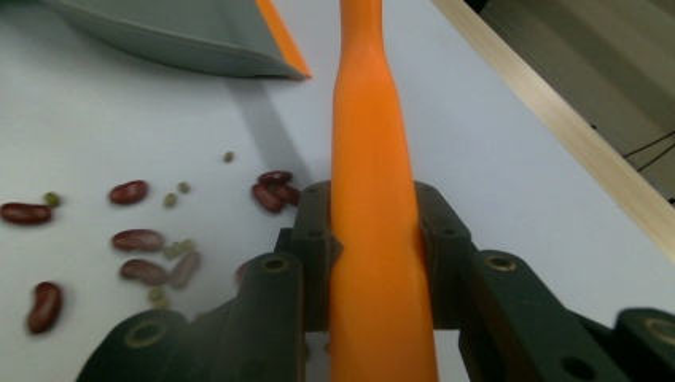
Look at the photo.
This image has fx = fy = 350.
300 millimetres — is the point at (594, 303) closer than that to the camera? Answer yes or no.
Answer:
Yes.
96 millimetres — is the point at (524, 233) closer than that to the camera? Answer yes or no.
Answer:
No.
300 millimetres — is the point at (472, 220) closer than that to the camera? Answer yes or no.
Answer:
Yes.
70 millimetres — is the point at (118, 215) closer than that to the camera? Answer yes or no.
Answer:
No.
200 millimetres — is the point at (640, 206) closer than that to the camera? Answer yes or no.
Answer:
No.
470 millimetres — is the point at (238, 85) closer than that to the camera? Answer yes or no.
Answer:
Yes.
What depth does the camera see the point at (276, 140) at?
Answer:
178 millimetres.
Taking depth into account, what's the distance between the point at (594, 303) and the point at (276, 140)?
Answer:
180 millimetres.
